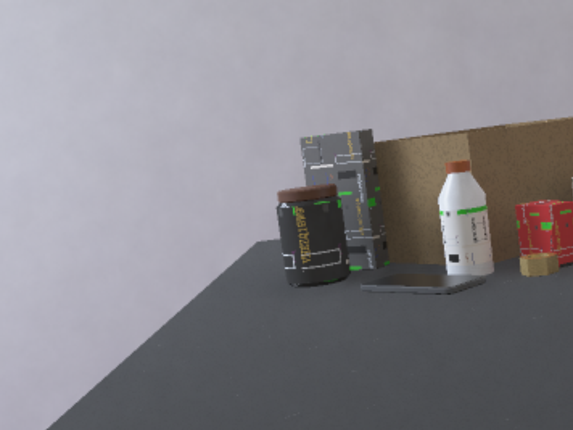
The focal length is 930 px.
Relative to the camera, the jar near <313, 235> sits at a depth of 46.8 in.
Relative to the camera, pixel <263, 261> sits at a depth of 60.5 in.
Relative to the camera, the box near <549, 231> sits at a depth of 41.9 in.
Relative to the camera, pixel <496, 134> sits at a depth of 46.5 in.
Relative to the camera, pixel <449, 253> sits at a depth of 43.5 in.
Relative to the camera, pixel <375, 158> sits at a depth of 50.7 in.
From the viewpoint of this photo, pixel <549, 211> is 41.7 in away.
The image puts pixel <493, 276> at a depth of 42.5 in.
